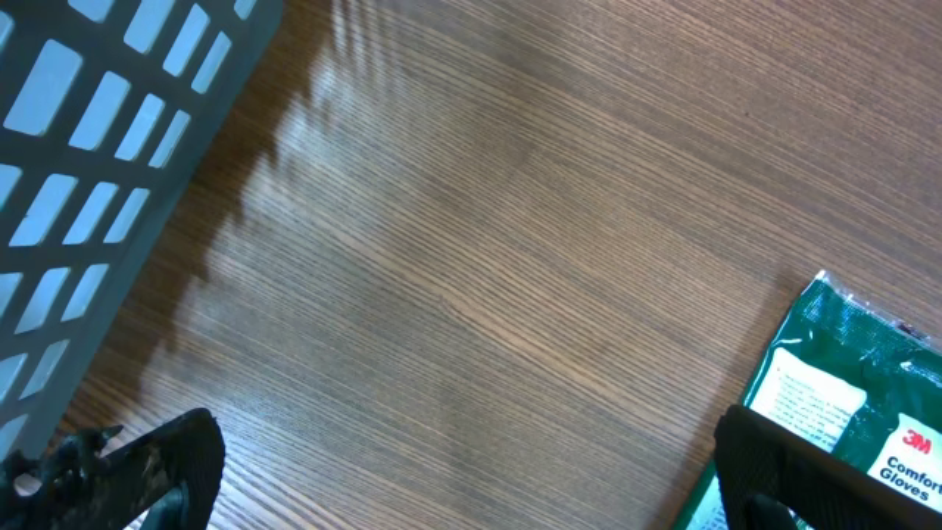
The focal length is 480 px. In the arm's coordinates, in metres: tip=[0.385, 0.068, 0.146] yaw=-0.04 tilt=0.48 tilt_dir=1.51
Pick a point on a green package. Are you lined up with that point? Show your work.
Green package: pixel (845, 384)
Spot straight below the gripper: (465, 336)
Error right in the picture ≈ 0.203 m
Error up in the picture ≈ -0.024 m
Picture right, in the arm's axes = (cos(yaw), sin(yaw)) = (cos(-0.04), sin(-0.04)) = (0.999, -0.040)
Picture up, in the arm's axes = (-sin(yaw), cos(yaw)) = (0.040, 0.999)
Move = error right * picture right + error up * picture up = 0.203 * (0.999, -0.040) + (-0.024) * (0.040, 0.999) = (0.202, -0.032) m
Target = tip + move = (0.385, 0.068) + (0.202, -0.032) = (0.587, 0.036) m
Length of the move = sqrt(0.202^2 + (-0.032)^2) = 0.205 m
Lined up (within 0.02 m)? 0.205 >= 0.02, so no
